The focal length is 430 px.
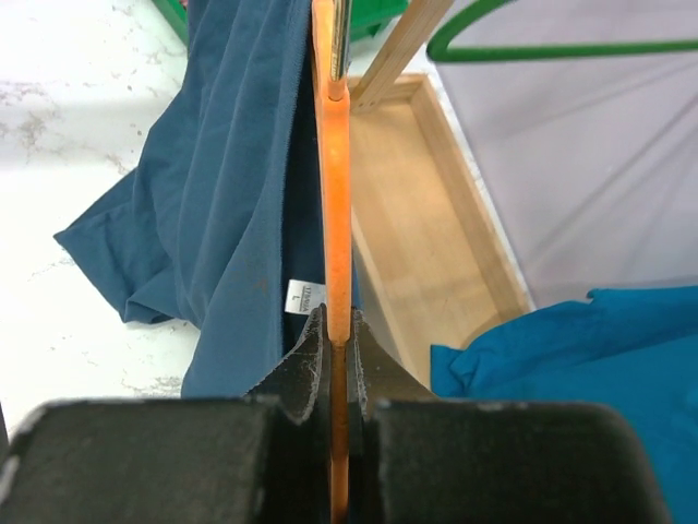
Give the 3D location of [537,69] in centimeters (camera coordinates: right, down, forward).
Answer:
(27.9, -28.4, 62.0)

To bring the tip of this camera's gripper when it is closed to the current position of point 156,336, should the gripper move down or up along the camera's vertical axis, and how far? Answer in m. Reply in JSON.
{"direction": "down", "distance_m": 0.060}

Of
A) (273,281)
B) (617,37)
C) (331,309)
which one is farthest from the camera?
(617,37)

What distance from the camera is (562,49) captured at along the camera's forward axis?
0.948ft

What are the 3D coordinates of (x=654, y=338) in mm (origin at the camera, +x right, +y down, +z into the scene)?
(343, 85, 470)

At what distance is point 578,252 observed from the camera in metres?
0.627

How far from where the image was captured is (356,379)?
8.8 centimetres

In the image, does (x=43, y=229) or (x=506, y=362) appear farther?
(x=506, y=362)

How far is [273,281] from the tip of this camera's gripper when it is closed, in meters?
0.039

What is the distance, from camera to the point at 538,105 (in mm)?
630

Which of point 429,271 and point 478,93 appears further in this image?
point 478,93

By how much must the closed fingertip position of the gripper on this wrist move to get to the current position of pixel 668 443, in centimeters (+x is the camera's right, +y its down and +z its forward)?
(23.7, 11.1, 16.0)

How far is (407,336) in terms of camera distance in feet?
1.919

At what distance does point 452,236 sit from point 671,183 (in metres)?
0.282

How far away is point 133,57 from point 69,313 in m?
0.337

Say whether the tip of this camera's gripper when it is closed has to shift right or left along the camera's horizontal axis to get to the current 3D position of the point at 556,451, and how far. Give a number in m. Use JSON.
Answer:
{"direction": "right", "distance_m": 0.018}

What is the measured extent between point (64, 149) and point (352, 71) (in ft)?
1.421

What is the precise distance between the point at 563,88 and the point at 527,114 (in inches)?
2.53

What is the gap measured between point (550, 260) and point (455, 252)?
0.153m

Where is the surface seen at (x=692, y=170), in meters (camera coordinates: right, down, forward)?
(0.398, -0.106, 0.487)

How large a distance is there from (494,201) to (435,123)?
17.3 cm

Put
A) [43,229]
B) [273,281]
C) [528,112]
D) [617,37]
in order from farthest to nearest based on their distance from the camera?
[528,112]
[617,37]
[43,229]
[273,281]

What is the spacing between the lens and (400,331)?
0.584 metres

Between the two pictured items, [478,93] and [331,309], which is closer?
[331,309]

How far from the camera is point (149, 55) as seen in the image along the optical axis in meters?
0.557

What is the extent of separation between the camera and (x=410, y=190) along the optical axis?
66.3 cm

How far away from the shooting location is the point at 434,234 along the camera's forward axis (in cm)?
65.6
